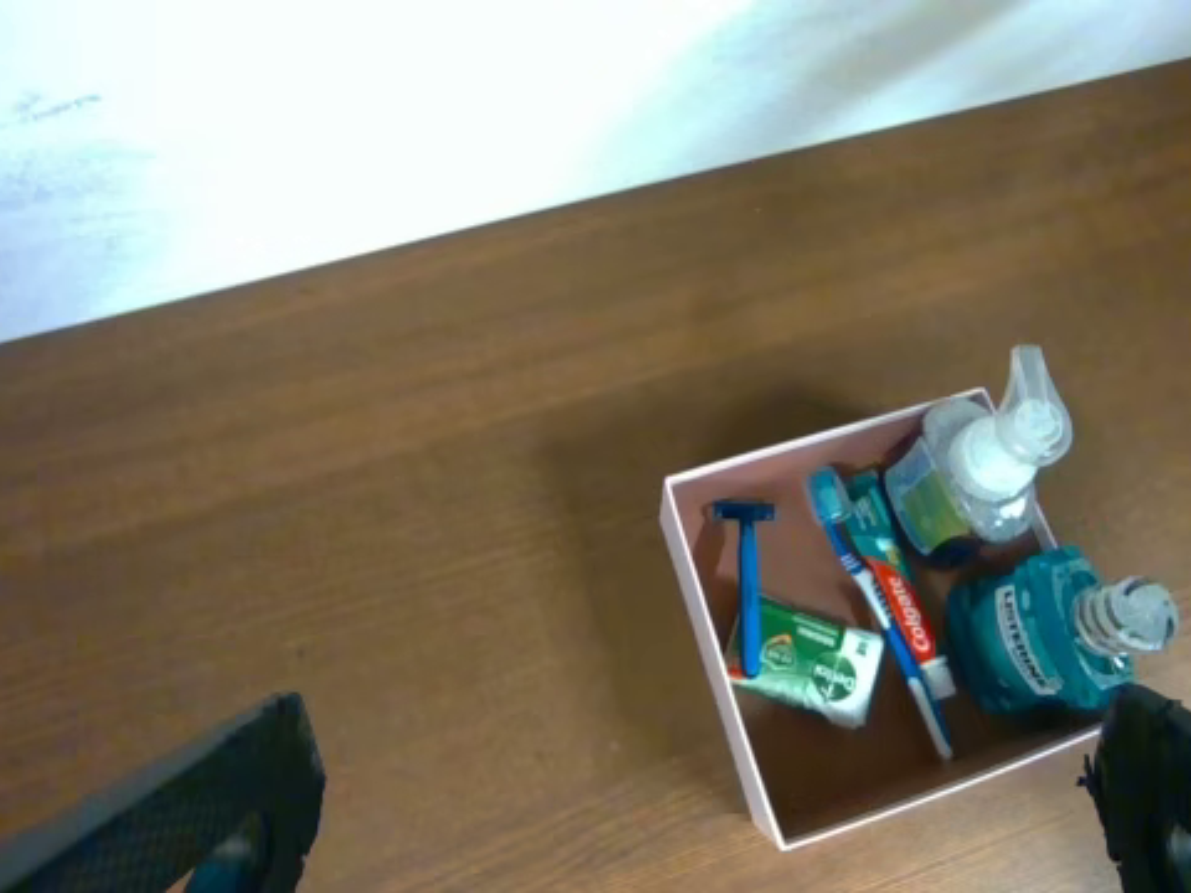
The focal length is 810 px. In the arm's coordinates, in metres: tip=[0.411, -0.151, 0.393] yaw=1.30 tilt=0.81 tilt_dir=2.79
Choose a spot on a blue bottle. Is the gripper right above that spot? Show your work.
Blue bottle: pixel (1050, 631)
Where the gripper would land: (655, 739)
Offset right in the picture ~ 0.187 m
Offset up in the picture ~ 0.050 m
Picture right, in the arm's axes = (cos(yaw), sin(yaw)) = (cos(1.30), sin(1.30)) = (0.267, 0.964)
Picture up, in the arm's axes = (-sin(yaw), cos(yaw)) = (-0.964, 0.267)
Move = offset right * picture right + offset up * picture up = 0.187 * (0.267, 0.964) + 0.050 * (-0.964, 0.267) = (0.002, 0.194) m
New position = tip + move = (0.411, -0.151) + (0.002, 0.194) = (0.413, 0.043) m
Length of the move = sqrt(0.002**2 + 0.194**2) = 0.194 m
Lined up (within 0.02 m)? 0.194 >= 0.02, so no
